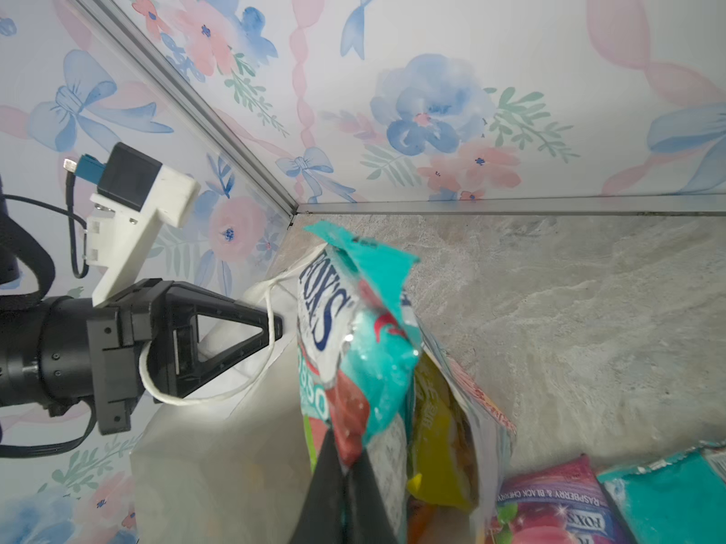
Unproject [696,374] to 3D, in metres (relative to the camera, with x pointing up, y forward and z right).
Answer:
(-0.086, 0.293, 0.297)

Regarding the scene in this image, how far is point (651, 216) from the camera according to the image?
0.367m

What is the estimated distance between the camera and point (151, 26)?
0.444 metres

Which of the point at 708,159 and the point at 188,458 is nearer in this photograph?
the point at 188,458

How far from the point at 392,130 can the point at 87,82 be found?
45.9cm

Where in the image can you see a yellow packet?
[437,425]

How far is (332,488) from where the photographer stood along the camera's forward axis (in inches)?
2.55

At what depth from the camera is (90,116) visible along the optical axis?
0.439 metres

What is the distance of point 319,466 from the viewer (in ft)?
0.228

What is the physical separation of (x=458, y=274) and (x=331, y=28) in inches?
13.16

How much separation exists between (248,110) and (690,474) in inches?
26.57

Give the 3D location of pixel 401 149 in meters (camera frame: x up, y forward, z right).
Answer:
(0.178, 0.478, 0.057)

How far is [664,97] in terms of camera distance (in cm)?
31.0

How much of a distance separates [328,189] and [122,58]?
0.388 metres

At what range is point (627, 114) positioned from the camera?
13.07 inches

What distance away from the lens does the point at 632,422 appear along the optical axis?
297 mm

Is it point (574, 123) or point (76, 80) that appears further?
point (76, 80)

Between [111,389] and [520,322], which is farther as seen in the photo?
[520,322]
